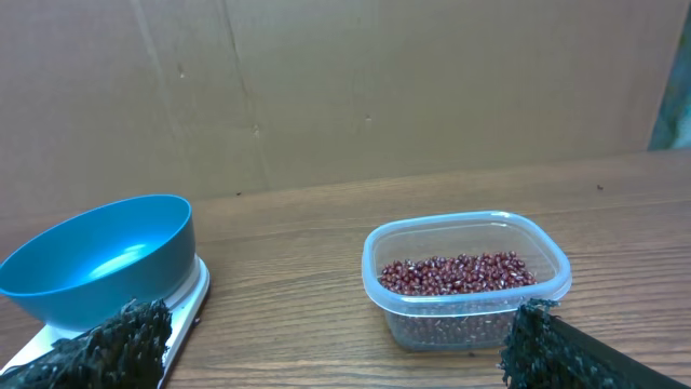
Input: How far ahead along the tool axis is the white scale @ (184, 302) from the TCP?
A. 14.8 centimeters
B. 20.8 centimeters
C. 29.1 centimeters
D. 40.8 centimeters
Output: B
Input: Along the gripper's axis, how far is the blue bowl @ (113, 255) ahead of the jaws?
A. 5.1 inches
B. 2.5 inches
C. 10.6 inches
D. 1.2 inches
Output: C
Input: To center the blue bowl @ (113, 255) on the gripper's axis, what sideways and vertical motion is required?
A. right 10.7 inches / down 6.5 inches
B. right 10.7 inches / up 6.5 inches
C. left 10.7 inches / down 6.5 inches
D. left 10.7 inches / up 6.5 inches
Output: C
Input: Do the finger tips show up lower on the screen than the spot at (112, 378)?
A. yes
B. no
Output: B
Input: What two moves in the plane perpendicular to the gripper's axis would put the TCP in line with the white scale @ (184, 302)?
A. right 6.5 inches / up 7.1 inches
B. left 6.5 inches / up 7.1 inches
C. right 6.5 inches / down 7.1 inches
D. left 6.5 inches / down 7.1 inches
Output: D
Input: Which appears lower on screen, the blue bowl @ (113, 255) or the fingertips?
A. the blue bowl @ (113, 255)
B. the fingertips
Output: B
